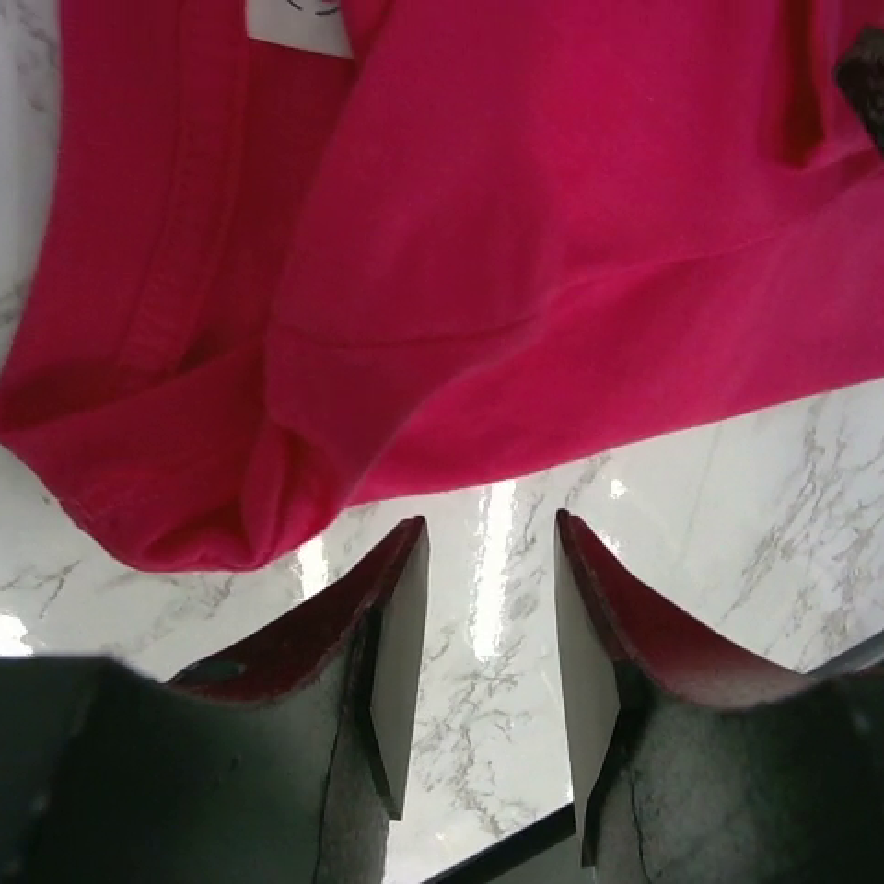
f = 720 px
**Question:** Moving forward 10 cm along where it's aimed, does the hand stay short of the red cloth at (540, 234)? Answer yes or no.
**Answer:** no

**Question:** What distance is the white label at (319, 35) from the robot's fingertips (centimeters)?
**Answer:** Around 9.9 cm to the white label at (319, 35).

**Question:** The red cloth at (540, 234), left or right of the fingertips, and how much (centimeters)?
**Answer:** About 1.2 cm right.

